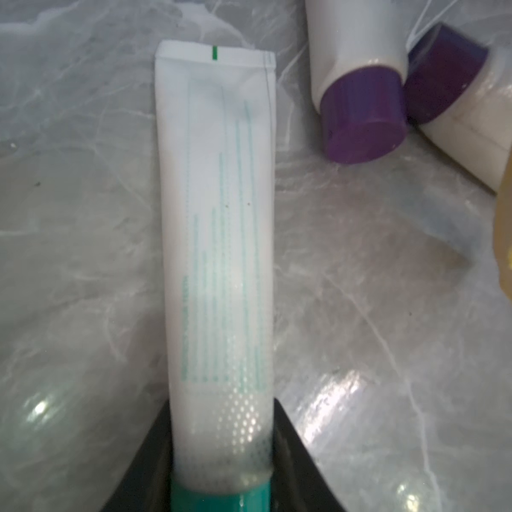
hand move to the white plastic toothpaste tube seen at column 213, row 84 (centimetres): left: 0.5, then up: 9.2, then forward: 6.3
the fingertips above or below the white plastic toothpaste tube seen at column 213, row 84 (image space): below
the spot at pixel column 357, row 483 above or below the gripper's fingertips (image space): below
